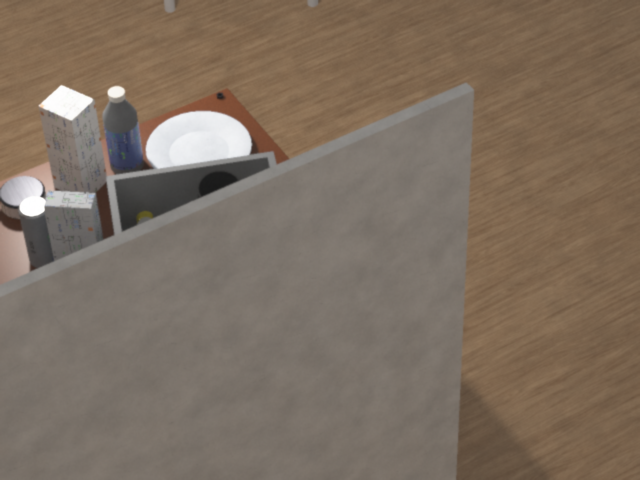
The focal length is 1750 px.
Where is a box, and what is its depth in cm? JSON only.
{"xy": [73, 141], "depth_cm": 310.6}
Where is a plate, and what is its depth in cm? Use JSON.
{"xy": [197, 139], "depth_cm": 331.6}
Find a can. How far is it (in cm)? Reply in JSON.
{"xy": [36, 231], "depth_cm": 302.6}
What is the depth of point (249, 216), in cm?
244.3
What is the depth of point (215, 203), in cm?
238.8
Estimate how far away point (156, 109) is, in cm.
437.1
